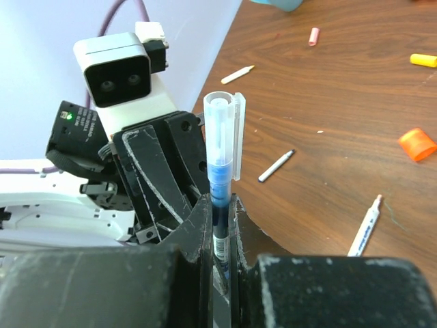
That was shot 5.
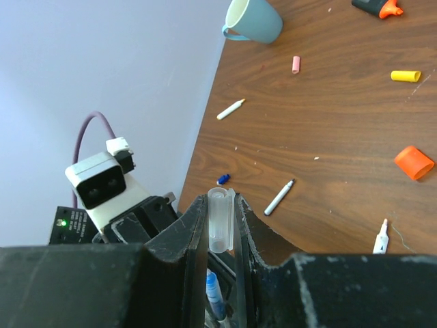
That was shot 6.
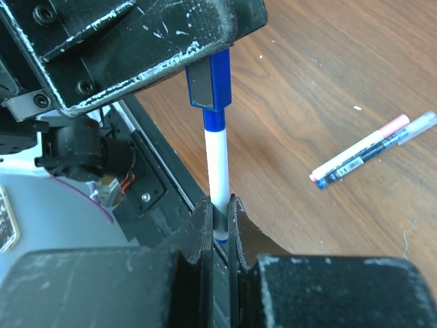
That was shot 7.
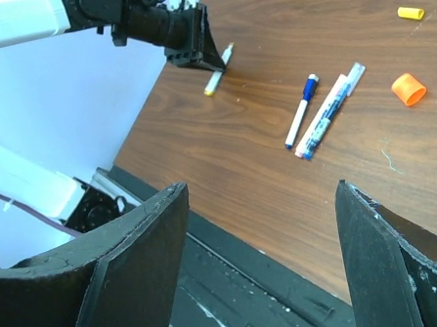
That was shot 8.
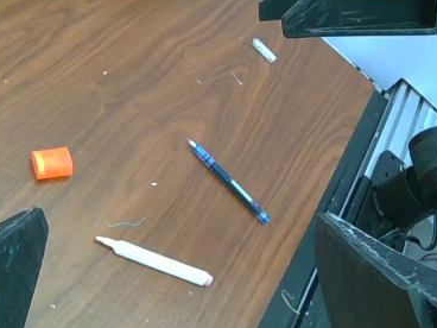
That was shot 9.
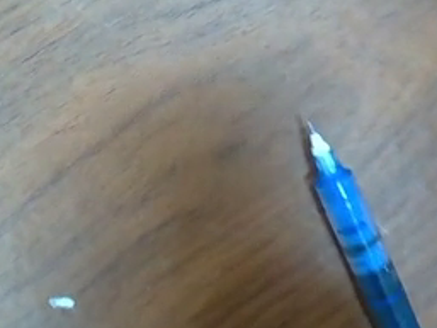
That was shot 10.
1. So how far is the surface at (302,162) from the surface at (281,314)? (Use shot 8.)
They're about 18.5 cm apart.
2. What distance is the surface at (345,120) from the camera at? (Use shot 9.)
I'd say 67.6 cm.
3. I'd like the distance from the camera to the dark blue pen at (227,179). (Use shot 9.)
Its depth is about 50.3 cm.
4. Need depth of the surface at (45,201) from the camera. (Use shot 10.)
Approximately 15.5 cm.
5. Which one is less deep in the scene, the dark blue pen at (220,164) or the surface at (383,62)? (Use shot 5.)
the dark blue pen at (220,164)
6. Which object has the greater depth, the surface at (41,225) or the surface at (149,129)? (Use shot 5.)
The farther one is the surface at (41,225).
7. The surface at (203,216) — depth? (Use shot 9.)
The surface at (203,216) sits about 47.3 cm away.
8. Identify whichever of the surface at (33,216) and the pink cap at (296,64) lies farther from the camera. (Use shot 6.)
It's the surface at (33,216).
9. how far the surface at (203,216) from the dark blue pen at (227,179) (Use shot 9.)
Estimated: 5.3 cm.
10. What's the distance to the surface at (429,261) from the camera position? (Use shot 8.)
Estimated at 7.2 cm.
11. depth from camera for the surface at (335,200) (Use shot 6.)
Approximately 38.0 cm.
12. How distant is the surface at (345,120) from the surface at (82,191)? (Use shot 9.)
They're about 41.0 cm apart.
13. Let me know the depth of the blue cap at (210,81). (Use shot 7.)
The blue cap at (210,81) sits about 9.4 cm away.
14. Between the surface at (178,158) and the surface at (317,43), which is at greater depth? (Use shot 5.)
The surface at (317,43) is the more distant one.
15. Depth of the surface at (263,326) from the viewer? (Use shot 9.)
Estimated at 44.4 cm.
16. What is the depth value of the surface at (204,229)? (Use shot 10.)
15.8 cm from the camera.
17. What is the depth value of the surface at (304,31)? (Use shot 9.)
It's 25.2 cm away.
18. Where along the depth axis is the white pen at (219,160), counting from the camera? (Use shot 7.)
12.0 cm or so.
